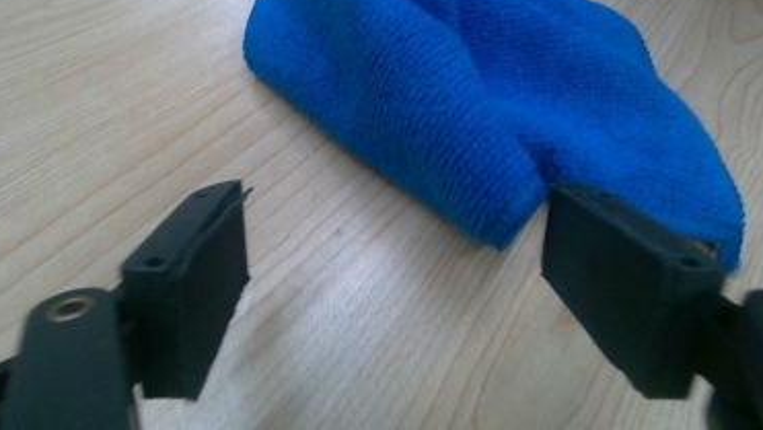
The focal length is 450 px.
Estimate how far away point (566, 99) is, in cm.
15.5
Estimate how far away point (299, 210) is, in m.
0.14
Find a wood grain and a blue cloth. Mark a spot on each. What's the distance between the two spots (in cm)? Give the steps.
Wood grain: at (95, 108), depth ≈ 16.3 cm
Blue cloth: at (432, 42), depth ≈ 12.8 cm
Difference across the image ≈ 11.8 cm
Depth difference = 16.3 − 12.8 = 3.5 cm
Distance = √(difference across the image² + depth difference²) = √(11.8² + 3.5²) = 12.3 cm
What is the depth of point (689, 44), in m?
0.18
